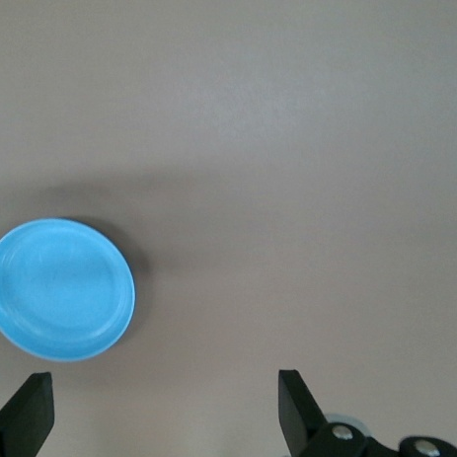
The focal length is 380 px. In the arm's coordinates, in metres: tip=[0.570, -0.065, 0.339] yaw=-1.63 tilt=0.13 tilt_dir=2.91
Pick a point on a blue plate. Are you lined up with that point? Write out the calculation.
Blue plate: at (60, 293)
Spot straight below the gripper: (185, 221)
Offset right in the image: about -0.171 m
Offset up in the image: about -0.097 m
Image right, in the arm's axes = (cos(yaw), sin(yaw)) = (cos(-1.63), sin(-1.63)) = (-0.059, -0.998)
Image up, in the arm's axes = (-sin(yaw), cos(yaw)) = (0.998, -0.059)
Move = offset right * image right + offset up * image up = -0.171 * (-0.059, -0.998) + (-0.097) * (0.998, -0.059) = (-0.087, 0.176) m
New position = tip + move = (0.570, -0.065) + (-0.087, 0.176) = (0.483, 0.111) m
Length of the move = sqrt((-0.087)^2 + 0.176^2) = 0.196 m
Lined up (within 0.02 m)? 0.196 >= 0.02, so no
